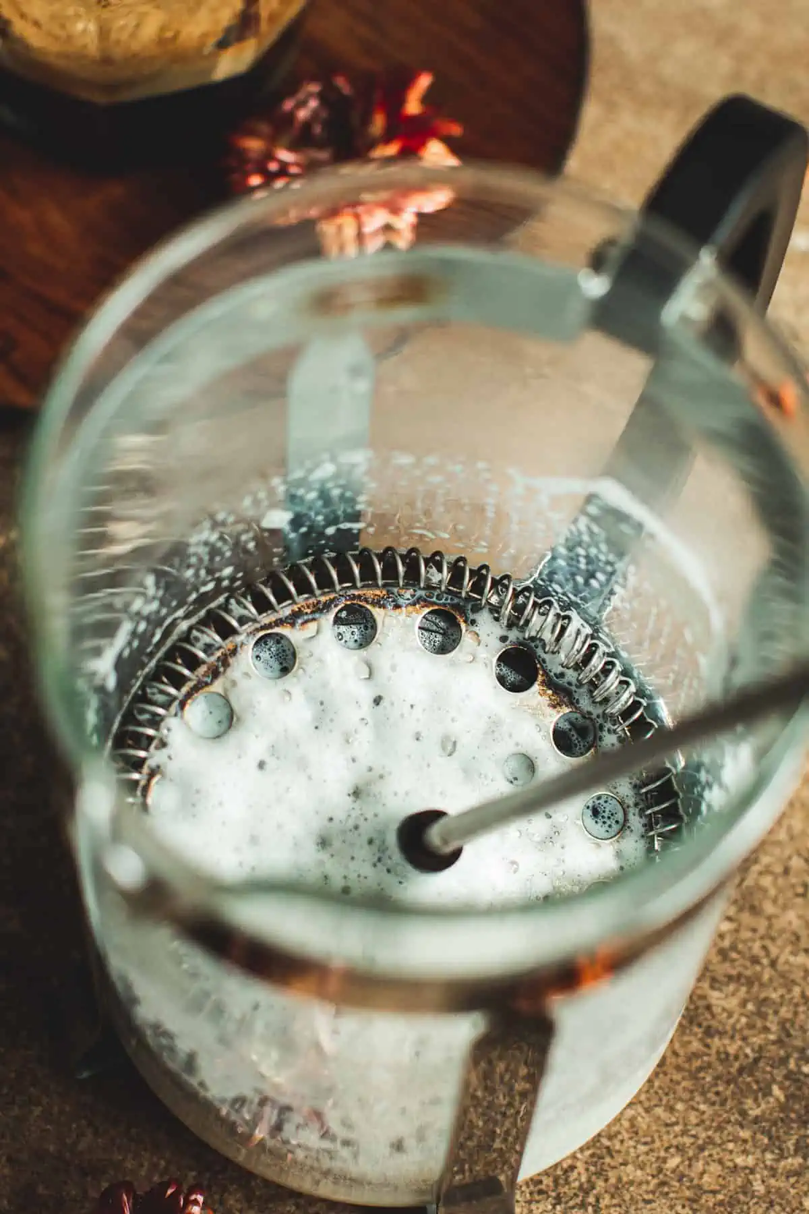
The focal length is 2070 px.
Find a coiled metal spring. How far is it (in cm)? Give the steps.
Pixel: (392, 576)
Edge pixels: (174, 640), (620, 664)
Apparent size = sqrt((620 - 174)^2 + (664 - 640)^2) = 447 px
Real size: about 5.8 cm
Depth = focal length * real size / apparent size = 2070 * 5.8 / 447 = 26.9 cm
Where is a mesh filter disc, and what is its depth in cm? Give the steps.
Pixel: (390, 728)
Edge pixels: (123, 714), (671, 772)
Apparent size = sqrt((671 - 123)^2 + (772 - 714)^2) = 551 px
Real size: about 7.0 cm
Depth = focal length * real size / apparent size = 2070 * 7.0 / 551 = 26.3 cm
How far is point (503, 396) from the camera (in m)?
0.266
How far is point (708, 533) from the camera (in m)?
0.260
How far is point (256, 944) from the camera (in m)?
0.199
